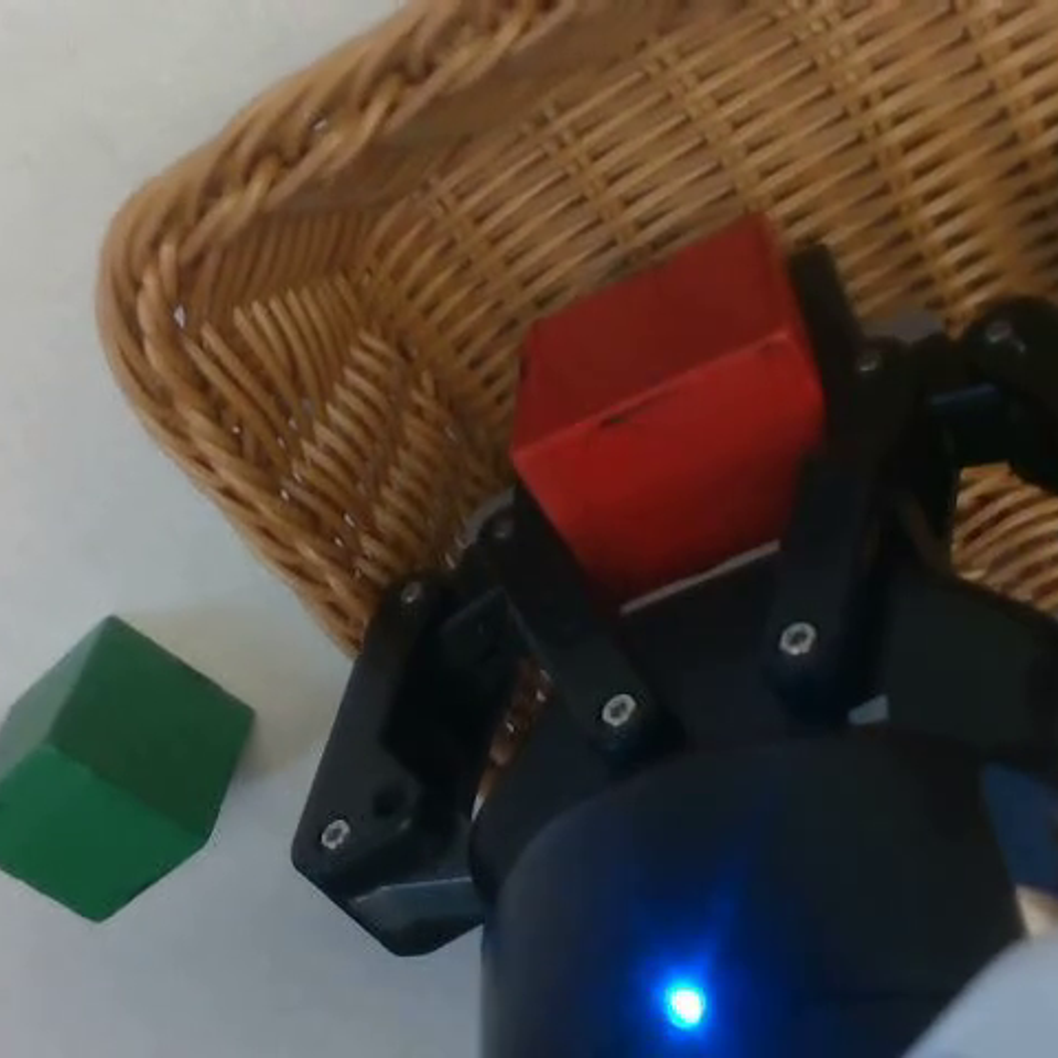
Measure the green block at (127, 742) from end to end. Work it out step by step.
Physical span: about 6.8 cm
Edge pixels: (39, 891), (176, 660)
Span in the image = sqrt((176 - 39)^2 + (891 - 660)^2) = 269 px
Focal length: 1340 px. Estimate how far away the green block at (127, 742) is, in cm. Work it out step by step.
Distance from the camera = focal length * physical span / span in the image = 1340 * 6.8 / 269 = 33.9 cm
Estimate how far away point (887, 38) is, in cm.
24.2
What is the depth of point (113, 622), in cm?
35.7
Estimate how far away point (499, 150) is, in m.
0.260
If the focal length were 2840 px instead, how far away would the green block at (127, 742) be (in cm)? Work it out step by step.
Distance from the camera = focal length * physical span / span in the image = 2840 * 6.8 / 269 = 71.8 cm
